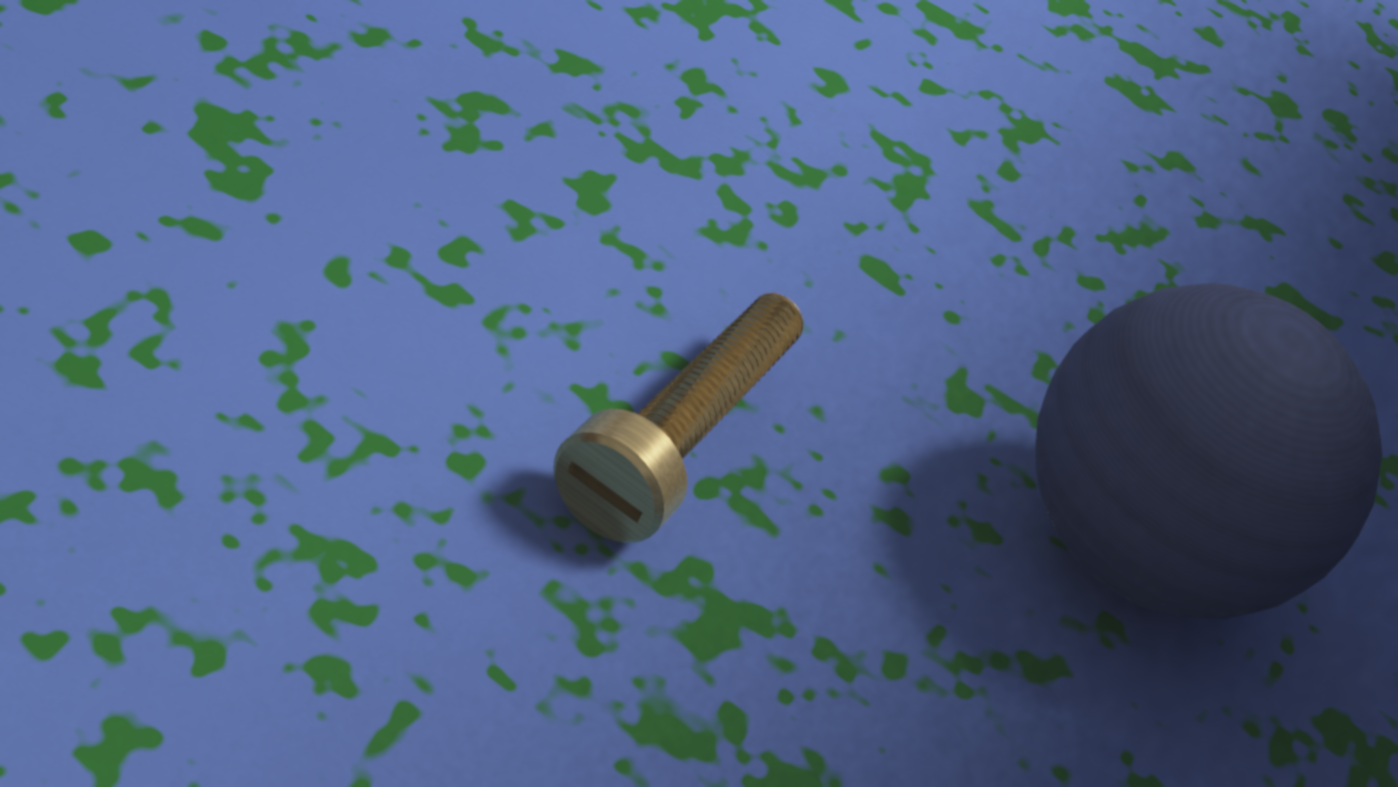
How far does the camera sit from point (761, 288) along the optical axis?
0.900ft

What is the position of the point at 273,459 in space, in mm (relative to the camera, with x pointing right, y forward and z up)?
(-49, 223, -8)

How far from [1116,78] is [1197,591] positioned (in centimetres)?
13.9

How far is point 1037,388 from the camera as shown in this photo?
28.1 cm

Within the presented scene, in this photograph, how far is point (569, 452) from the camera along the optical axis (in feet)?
0.744

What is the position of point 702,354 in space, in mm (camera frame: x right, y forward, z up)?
(0, 246, 5)

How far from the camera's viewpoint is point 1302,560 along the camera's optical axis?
0.767 feet

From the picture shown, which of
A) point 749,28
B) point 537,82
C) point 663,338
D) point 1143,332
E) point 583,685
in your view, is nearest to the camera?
point 583,685

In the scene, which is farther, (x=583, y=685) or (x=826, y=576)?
(x=826, y=576)

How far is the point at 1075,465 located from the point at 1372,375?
9.8cm

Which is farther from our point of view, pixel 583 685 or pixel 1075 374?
pixel 1075 374

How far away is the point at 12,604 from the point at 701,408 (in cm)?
8.3

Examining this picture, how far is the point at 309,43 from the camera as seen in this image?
0.276 metres

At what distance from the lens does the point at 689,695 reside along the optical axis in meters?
0.221

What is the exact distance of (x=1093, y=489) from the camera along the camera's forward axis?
0.776 ft

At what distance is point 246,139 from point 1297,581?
0.479ft

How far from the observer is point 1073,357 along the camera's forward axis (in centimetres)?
24.6
